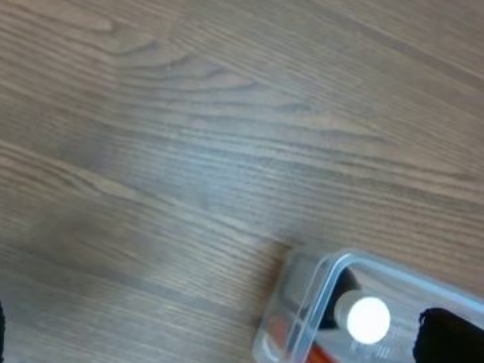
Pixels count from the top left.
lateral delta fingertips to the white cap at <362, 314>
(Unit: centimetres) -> The left/right displacement of the white cap at <362, 314> relative to the tool tip is 9.8 centimetres to the right.
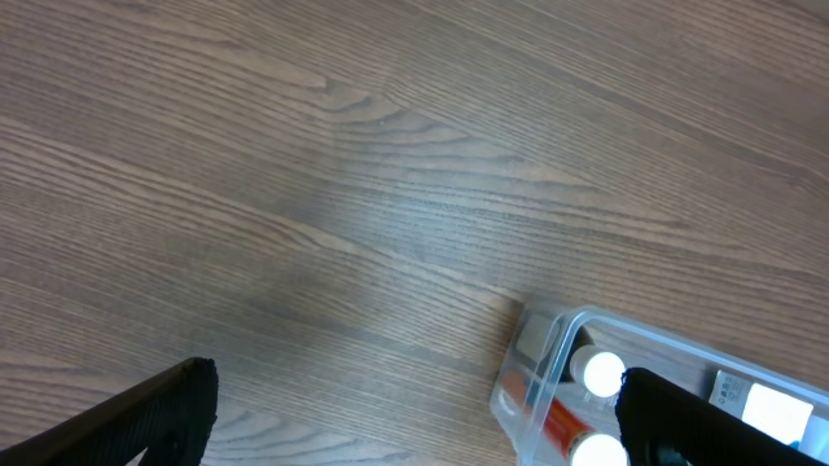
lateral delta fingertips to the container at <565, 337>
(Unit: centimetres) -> The left/right displacement of the container at <565, 337> relative to the tool tip is 10.5 centimetres to the right.
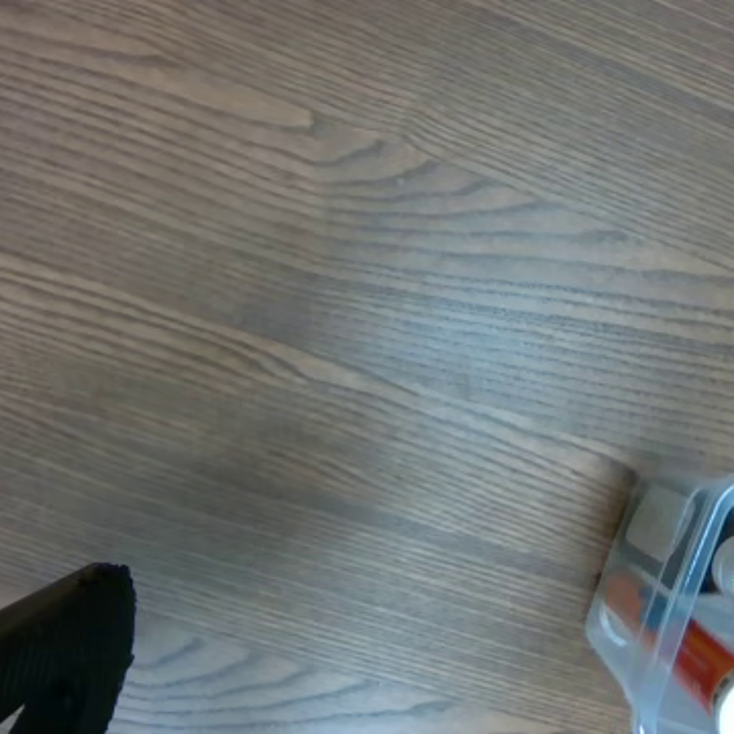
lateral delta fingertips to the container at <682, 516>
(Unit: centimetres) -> The left/right displacement of the container at <682, 516> relative to the tool tip is 11.3 centimetres to the right.
